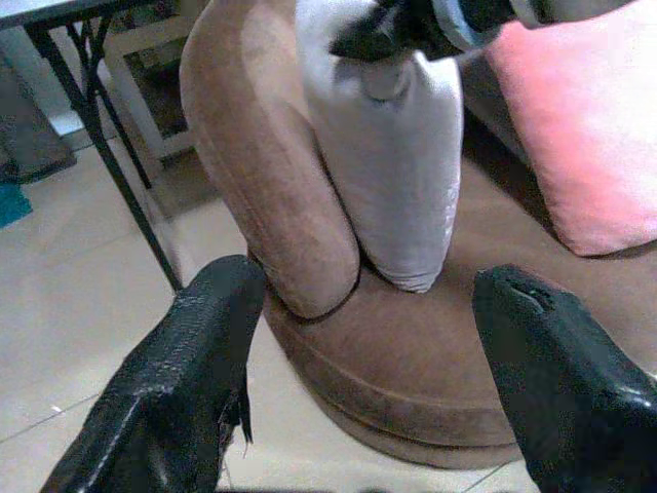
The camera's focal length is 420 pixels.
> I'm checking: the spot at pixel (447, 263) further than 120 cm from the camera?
no
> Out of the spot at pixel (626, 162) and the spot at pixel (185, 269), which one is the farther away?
The spot at pixel (185, 269), I'd say.
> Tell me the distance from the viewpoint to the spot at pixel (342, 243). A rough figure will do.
Somewhere near 53 cm.
